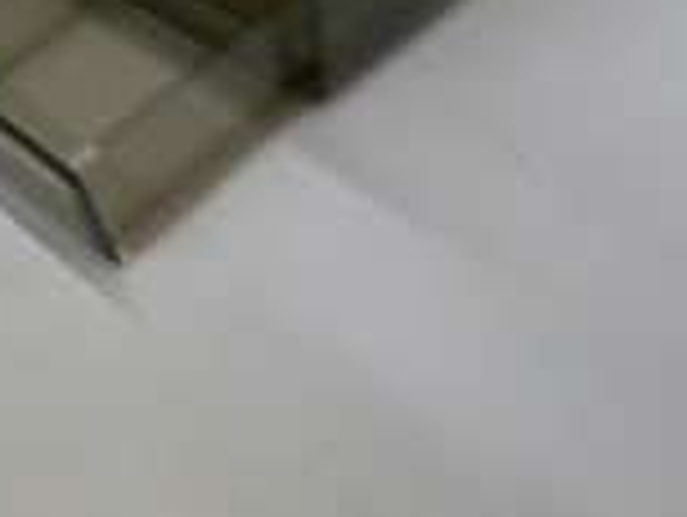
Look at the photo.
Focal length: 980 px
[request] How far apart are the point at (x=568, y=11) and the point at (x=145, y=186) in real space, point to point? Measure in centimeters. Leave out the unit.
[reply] 12.9
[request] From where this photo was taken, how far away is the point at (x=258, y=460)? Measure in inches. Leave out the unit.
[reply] 7.6
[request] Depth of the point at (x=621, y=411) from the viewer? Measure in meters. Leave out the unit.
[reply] 0.196
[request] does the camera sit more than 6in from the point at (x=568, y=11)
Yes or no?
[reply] yes
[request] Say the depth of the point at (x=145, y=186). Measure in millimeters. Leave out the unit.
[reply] 225
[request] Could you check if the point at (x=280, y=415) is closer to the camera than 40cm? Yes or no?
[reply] yes
